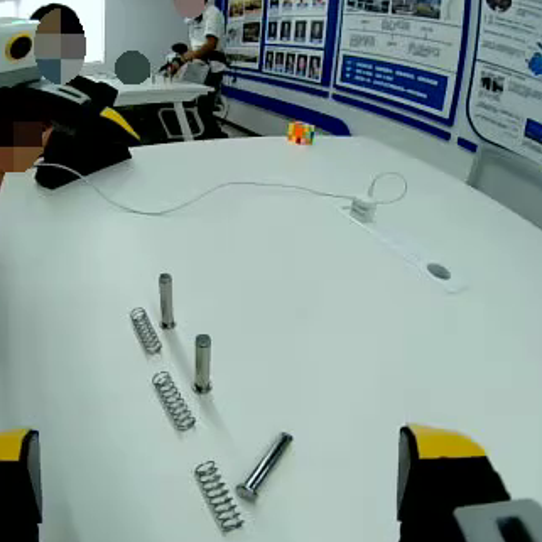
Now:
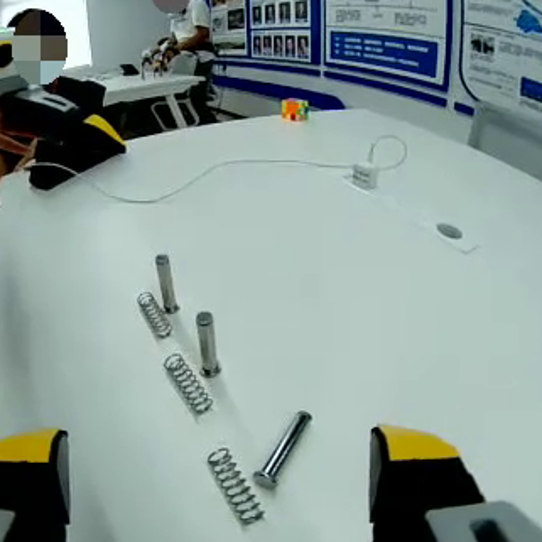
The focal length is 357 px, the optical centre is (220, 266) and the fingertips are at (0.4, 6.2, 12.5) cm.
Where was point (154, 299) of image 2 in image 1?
[147, 315]
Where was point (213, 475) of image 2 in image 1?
[199, 484]
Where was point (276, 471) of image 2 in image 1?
[257, 486]
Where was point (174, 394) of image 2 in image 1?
[160, 409]
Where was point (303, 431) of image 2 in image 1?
[284, 451]
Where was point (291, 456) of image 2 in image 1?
[271, 473]
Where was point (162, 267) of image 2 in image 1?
[165, 286]
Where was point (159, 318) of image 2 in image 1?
[150, 334]
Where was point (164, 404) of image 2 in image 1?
[148, 418]
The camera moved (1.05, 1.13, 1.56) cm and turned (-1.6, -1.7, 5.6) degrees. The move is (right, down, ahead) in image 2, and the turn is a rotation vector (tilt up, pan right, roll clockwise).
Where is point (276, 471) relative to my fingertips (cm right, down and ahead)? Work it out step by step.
Match in image 1: (257, 486)
Lens distortion: too large to triangulate
Depth by eye ≈ 18.8 cm
Right of the camera ≈ 3.4 cm
Down from the camera ≈ 12.4 cm
Offset = (right, down, depth) − fingertips = (3.4, 12.4, 18.8) − (0.4, 6.2, 12.5) = (3.0, 6.2, 6.3) cm
If I closed now, would that point be between the fingertips? no
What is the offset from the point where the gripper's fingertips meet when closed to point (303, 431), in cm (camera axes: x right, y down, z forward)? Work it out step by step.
Match in image 1: (284, 451)
Lens distortion: too large to triangulate
Depth by eye ≈ 21.9 cm
Right of the camera ≈ 5.6 cm
Down from the camera ≈ 11.2 cm
Offset = (right, down, depth) − fingertips = (5.6, 11.2, 21.9) − (0.4, 6.2, 12.5) = (5.2, 5.0, 9.4) cm
If I closed now, would that point be between the fingertips? no
